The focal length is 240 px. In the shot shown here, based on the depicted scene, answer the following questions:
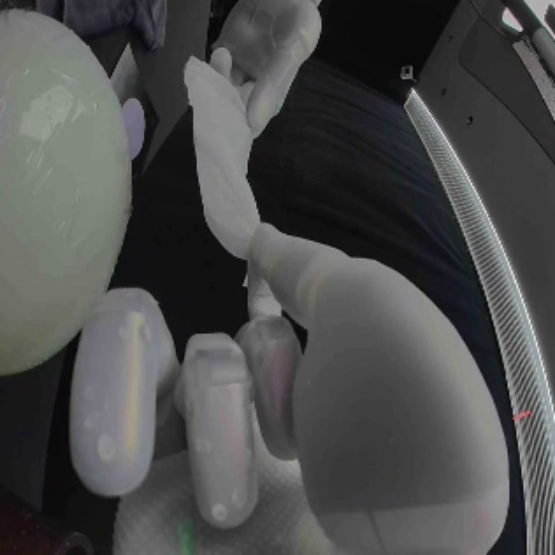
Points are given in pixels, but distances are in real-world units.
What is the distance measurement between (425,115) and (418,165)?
2.354 feet

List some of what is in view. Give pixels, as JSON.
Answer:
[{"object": "mask", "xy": [223, 171]}, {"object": "balloon", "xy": [13, 188]}]

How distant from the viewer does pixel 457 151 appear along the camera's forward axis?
4.695 ft

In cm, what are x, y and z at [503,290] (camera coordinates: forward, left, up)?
(97.4, -131.2, -2.0)

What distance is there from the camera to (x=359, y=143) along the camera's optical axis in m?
1.395

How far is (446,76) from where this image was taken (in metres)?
1.548

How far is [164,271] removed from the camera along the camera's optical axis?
0.688 meters

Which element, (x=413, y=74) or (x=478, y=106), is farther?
(x=413, y=74)

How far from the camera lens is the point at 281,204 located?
0.948 meters

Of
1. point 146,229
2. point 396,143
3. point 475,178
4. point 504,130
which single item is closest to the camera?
point 146,229

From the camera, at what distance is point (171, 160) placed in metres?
0.910

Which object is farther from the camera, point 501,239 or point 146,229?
point 501,239

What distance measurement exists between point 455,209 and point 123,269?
1.981 m

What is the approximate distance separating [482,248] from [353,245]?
1.013 m

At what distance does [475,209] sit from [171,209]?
1.785 m

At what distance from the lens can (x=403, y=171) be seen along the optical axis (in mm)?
1424

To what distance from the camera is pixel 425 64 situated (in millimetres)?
1843

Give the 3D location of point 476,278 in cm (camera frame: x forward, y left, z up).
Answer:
(117.7, -128.0, 3.3)
